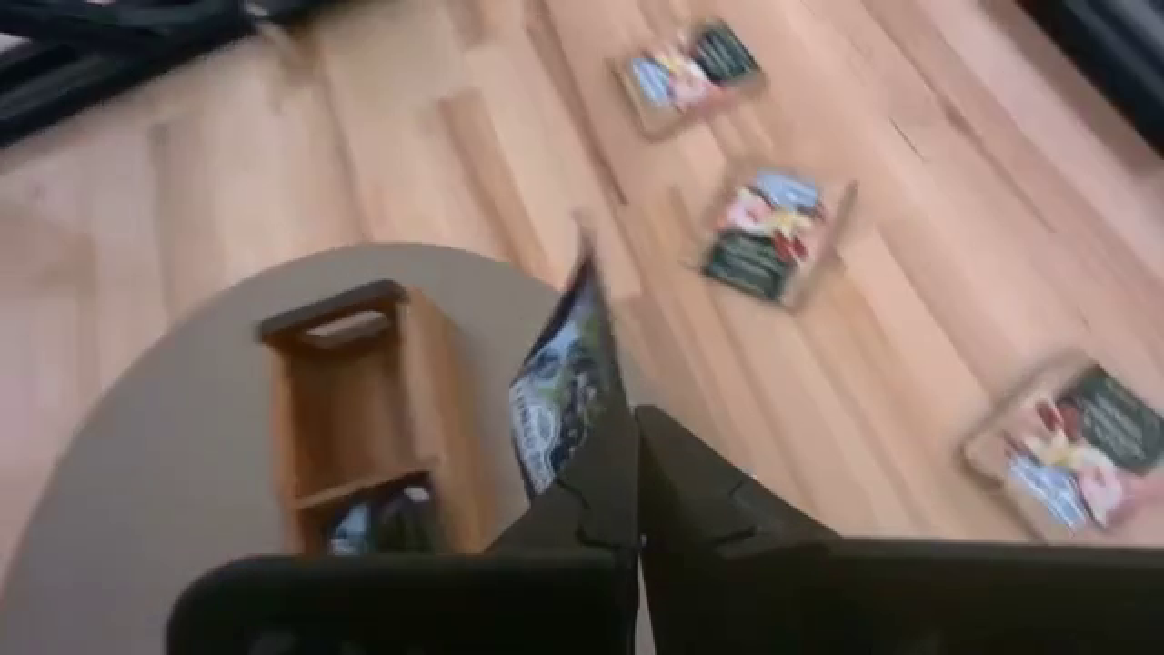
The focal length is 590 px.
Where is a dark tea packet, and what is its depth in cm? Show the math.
Location: (1064, 452)
Edges: (1023, 520), (1140, 403)
Span in the image = sqrt((1140 - 1023)^2 + (520 - 403)^2) = 165 px
Actual span: about 7.2 cm
Depth = focal length * actual span / span in the image = 590 * 7.2 / 165 = 25.7 cm
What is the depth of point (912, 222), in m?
0.294
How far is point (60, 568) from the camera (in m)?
0.315
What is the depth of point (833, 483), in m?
0.262
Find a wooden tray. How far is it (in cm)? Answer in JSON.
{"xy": [373, 417], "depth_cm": 29.9}
